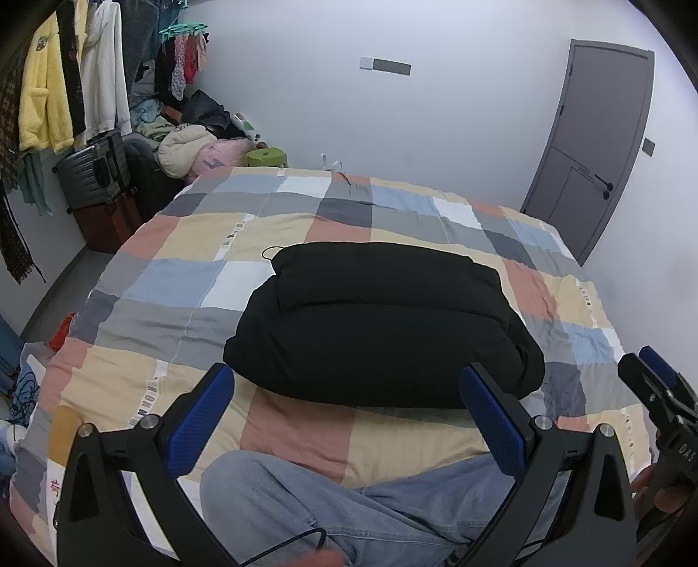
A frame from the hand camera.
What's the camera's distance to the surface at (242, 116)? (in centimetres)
About 158.9cm.

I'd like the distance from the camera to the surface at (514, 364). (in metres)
About 0.372m.

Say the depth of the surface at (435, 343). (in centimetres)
About 36.6cm.

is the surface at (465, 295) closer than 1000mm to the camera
Yes.

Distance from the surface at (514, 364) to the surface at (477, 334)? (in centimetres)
About 9.4cm.

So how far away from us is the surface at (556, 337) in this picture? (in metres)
About 0.557m.

